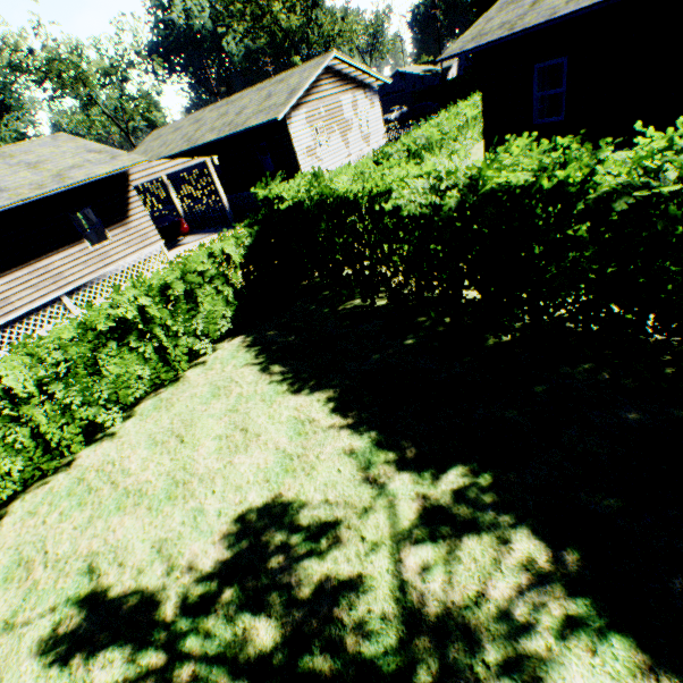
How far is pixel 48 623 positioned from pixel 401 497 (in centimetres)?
469

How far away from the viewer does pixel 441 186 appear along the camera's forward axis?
5.49m

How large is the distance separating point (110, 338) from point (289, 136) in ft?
58.0

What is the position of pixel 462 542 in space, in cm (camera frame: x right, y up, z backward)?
(132, -222, -396)

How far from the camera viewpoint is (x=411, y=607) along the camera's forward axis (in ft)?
11.8

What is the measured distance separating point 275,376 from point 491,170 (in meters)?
5.27

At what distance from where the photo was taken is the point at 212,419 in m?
6.95

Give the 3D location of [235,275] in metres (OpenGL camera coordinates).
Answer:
(-2.74, 1.70, -9.35)

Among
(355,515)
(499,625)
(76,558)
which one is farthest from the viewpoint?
(76,558)

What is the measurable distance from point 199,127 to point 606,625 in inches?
1240

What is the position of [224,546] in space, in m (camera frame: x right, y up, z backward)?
(-1.54, -2.68, -4.67)

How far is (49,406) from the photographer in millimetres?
6545

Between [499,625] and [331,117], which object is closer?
[499,625]

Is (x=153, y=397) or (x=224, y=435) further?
(x=153, y=397)

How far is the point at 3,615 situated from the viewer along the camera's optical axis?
466 centimetres

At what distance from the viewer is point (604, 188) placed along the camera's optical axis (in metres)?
3.95

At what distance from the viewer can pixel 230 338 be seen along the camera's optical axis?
9596 mm

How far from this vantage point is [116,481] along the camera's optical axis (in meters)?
6.22

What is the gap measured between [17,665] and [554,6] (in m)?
16.5

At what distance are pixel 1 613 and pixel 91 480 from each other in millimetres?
2045

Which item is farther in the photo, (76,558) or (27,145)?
(27,145)

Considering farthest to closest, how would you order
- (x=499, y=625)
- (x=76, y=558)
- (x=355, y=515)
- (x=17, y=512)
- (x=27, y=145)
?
(x=27, y=145) → (x=17, y=512) → (x=76, y=558) → (x=355, y=515) → (x=499, y=625)

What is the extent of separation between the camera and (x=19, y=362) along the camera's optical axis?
6.14 meters
